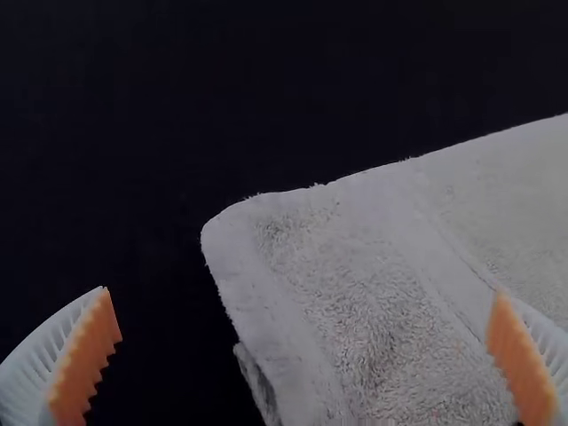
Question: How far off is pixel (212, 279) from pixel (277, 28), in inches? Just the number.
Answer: 5.8

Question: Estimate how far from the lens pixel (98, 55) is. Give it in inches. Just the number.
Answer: 9.2

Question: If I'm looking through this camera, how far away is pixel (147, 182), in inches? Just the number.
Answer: 7.7

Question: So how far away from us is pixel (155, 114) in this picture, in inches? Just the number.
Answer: 8.4

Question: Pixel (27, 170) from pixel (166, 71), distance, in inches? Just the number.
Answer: 3.4

